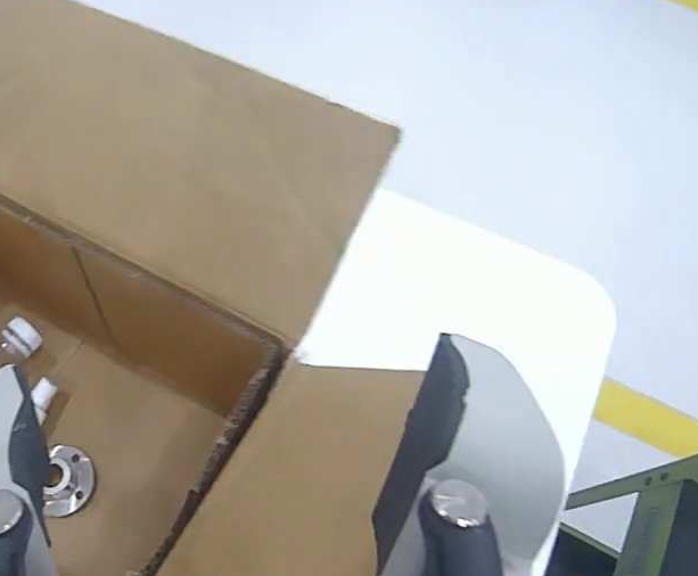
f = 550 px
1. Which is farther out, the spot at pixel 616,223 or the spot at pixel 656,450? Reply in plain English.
The spot at pixel 616,223, I'd say.
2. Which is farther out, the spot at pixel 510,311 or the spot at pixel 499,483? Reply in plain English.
The spot at pixel 510,311, I'd say.
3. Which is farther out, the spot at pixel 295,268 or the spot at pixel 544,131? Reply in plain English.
The spot at pixel 544,131, I'd say.
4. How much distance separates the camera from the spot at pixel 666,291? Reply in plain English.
Somewhere near 1404mm.
